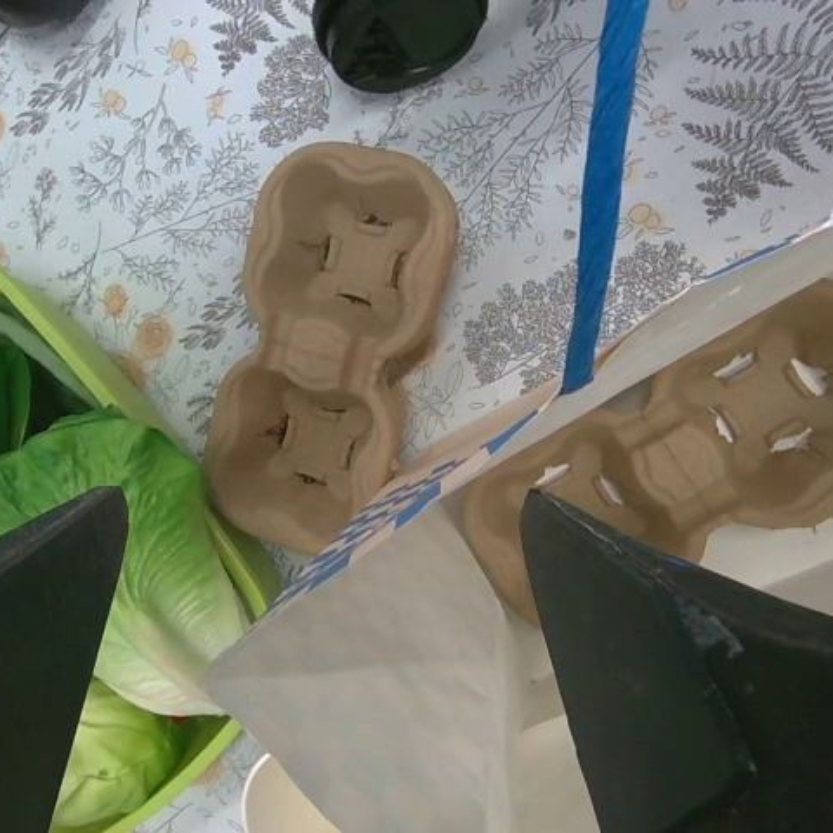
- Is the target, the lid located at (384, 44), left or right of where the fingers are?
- Right.
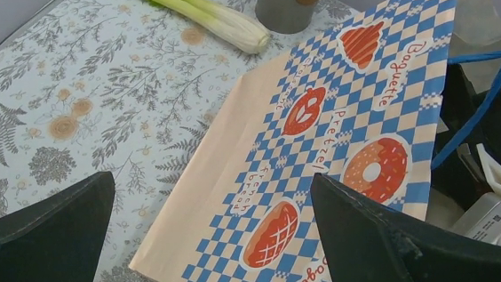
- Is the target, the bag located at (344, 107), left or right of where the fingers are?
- Right.
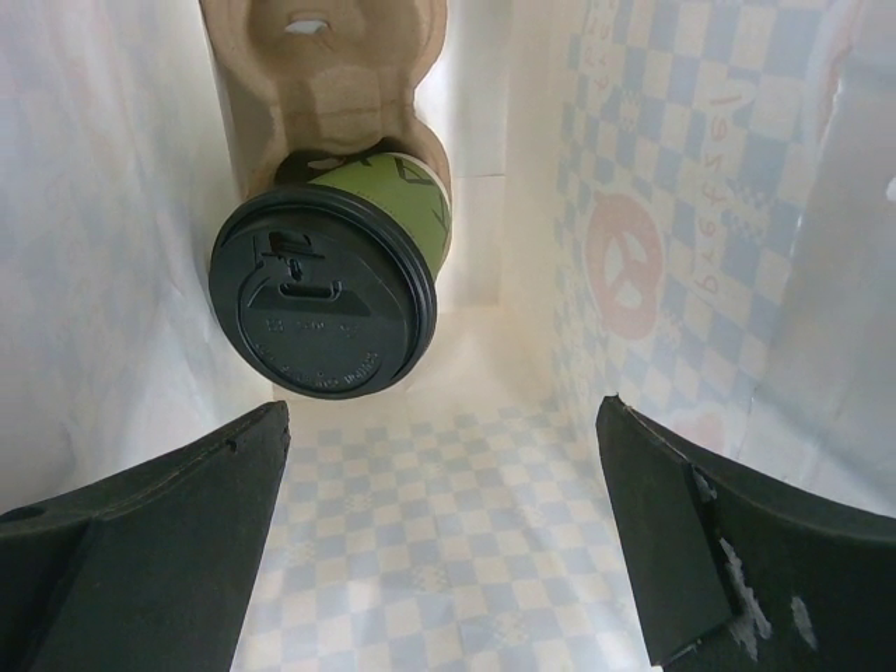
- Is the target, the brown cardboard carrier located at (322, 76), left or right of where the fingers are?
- Left.
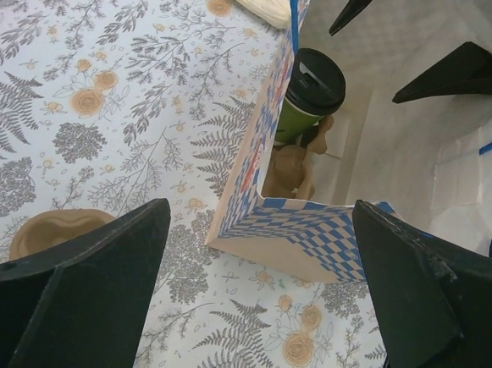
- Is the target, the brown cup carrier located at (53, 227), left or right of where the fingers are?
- Left.
